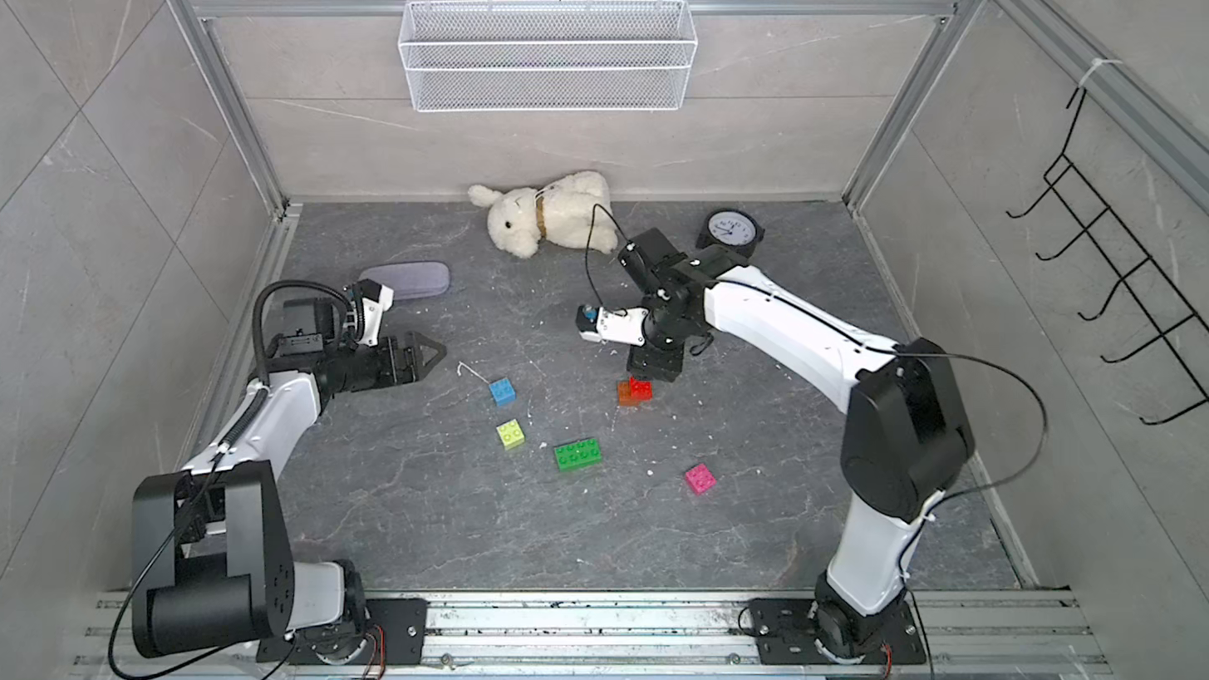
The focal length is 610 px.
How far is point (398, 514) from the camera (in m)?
0.845
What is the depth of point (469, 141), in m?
1.162
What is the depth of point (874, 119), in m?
1.121
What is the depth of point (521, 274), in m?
1.114
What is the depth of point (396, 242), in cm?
116.9
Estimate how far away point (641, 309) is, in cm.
80.5
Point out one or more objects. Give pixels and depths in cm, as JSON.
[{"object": "black round clock", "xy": [731, 236], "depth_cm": 113.4}, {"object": "aluminium base rail", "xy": [1056, 632], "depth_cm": 76.6}, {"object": "lime lego brick", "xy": [511, 433], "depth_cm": 90.1}]
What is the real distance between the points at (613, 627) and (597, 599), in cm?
3.5
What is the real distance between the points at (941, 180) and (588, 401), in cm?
70.6
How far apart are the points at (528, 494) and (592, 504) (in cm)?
9.3
